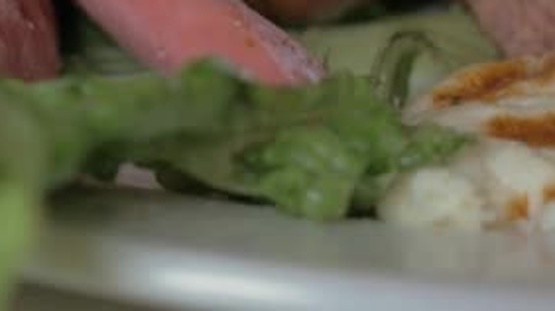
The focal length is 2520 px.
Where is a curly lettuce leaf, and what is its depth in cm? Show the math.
Location: (302, 146)
Edges: (132, 150), (459, 146)
Size in pixels = sqrt((459 - 132)**2 + (150 - 146)**2) = 327 px
Actual size ~ 5.0 cm
Distance from the camera = focal length * actual size / size in pixels = 2520 * 5.0 / 327 = 38.5 cm
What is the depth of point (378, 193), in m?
0.39
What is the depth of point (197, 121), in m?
0.37
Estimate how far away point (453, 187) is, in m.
0.39
